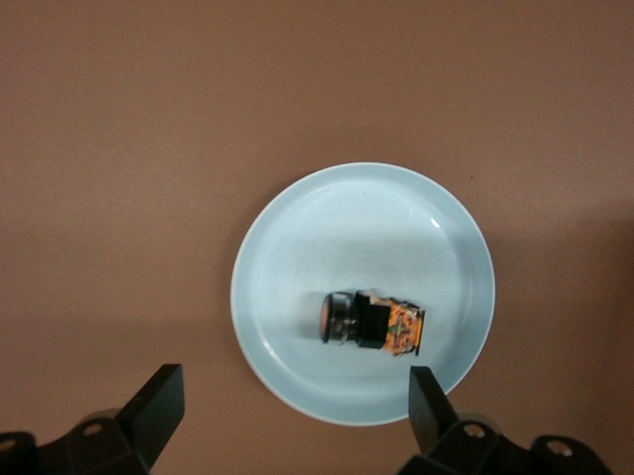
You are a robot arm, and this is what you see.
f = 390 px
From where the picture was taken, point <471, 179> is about 0.291 m away.
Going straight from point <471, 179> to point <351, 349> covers 0.158 m.
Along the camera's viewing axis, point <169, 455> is 0.285 m out.
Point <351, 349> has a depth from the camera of 0.288 m.
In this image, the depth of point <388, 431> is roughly 0.296 m.
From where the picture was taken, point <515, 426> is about 0.303 m away.
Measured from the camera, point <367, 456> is 0.296 m away.
